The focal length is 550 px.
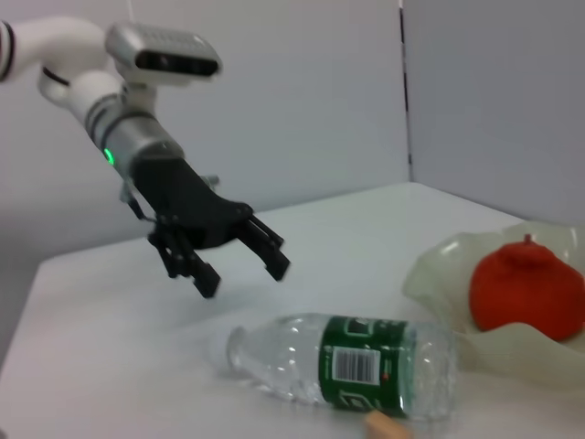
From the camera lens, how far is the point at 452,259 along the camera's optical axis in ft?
1.636

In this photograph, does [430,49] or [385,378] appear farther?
[430,49]

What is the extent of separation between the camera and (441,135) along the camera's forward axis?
0.835 m

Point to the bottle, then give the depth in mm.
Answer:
(344, 366), 357 mm

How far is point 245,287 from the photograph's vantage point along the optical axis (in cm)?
60.4

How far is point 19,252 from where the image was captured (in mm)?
794

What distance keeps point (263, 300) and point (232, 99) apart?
14.89 inches

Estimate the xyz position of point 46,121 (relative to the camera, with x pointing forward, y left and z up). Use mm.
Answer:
(763, 345, 136)

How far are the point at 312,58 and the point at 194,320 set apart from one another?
18.73 inches

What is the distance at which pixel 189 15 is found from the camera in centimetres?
78.4

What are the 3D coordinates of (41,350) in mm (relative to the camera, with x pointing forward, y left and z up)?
(522, 240, -122)

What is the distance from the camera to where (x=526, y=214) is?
70.1 cm

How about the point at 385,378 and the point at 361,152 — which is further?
the point at 361,152

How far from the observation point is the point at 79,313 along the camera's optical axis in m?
0.593

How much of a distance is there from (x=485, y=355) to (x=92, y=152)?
614 millimetres

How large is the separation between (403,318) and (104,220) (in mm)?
506

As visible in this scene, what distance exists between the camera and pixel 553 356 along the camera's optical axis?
0.344 metres

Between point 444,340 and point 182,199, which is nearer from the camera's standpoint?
point 444,340
